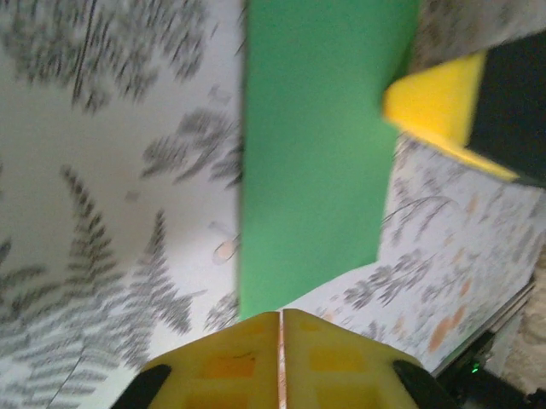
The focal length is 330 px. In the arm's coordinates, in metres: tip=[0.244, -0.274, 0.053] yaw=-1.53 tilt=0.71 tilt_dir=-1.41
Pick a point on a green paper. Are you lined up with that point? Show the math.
Green paper: at (325, 57)
Going straight down, the gripper lands at: (211, 270)
Offset right in the image ≈ 0.054 m
Offset up in the image ≈ 0.072 m
Image right, in the arm's axes = (cos(yaw), sin(yaw)) = (cos(-1.53), sin(-1.53)) = (0.041, -0.999)
Image up, in the arm's axes = (-sin(yaw), cos(yaw)) = (0.999, 0.041)
Move = offset right × image right + offset up × image up = 0.054 × (0.041, -0.999) + 0.072 × (0.999, 0.041) = (0.074, -0.051) m
New position = tip + move = (0.244, -0.274) + (0.074, -0.051) = (0.318, -0.325) m
Length of the move = √(0.074² + (-0.051)²) = 0.090 m
Lined up (within 0.02 m)? 0.090 ≥ 0.02, so no
